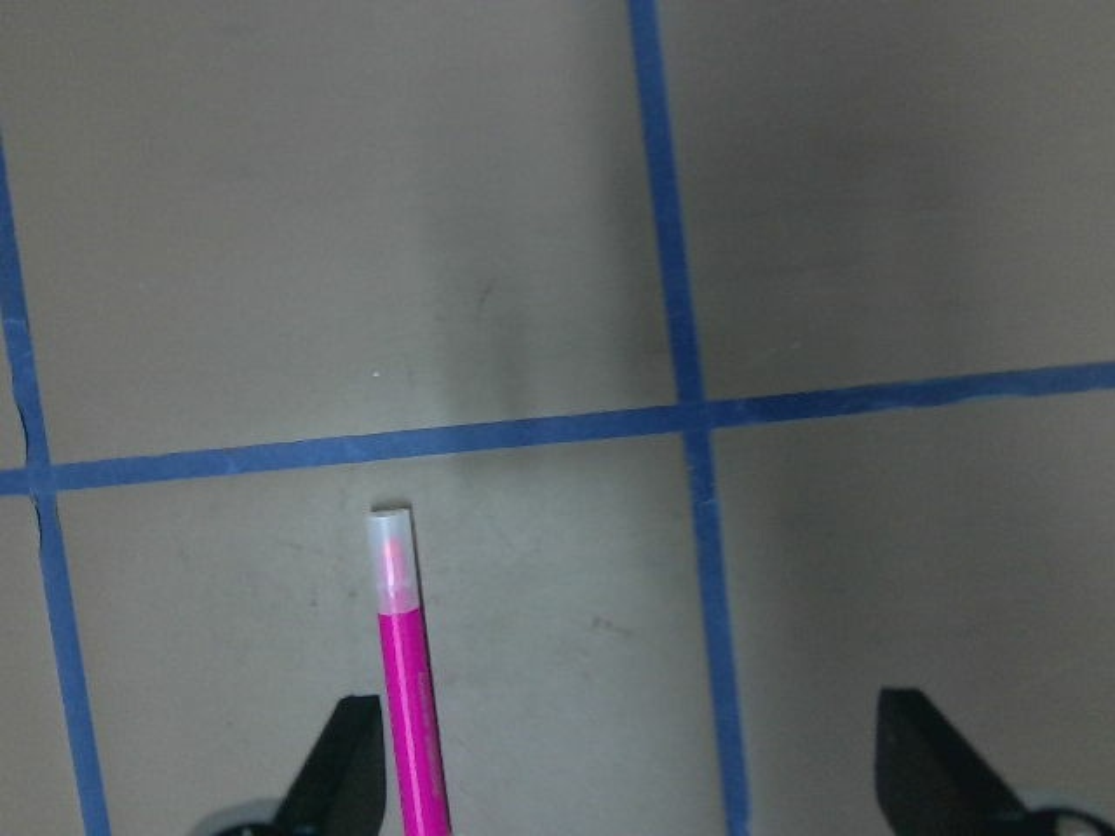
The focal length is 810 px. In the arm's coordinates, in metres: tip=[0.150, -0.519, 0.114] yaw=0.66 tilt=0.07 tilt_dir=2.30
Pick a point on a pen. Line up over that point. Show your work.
Pen: at (412, 713)
Where the gripper would land: (602, 566)
Gap right in the image ≈ -0.069 m
Gap up in the image ≈ -0.049 m
Image right, in the arm's axes = (cos(yaw), sin(yaw)) = (cos(0.66), sin(0.66)) = (0.790, 0.613)
Image up, in the arm's axes = (-sin(yaw), cos(yaw)) = (-0.613, 0.790)
Move = gap right × image right + gap up × image up = -0.069 × (0.790, 0.613) + (-0.049) × (-0.613, 0.790) = (-0.024, -0.081) m
Target = tip + move = (0.150, -0.519) + (-0.024, -0.081) = (0.126, -0.600) m
Distance to move = √((-0.024)² + (-0.081)²) = 0.084 m
Lined up before the move (within 0.02 m)? 0.084 ≥ 0.02, so no
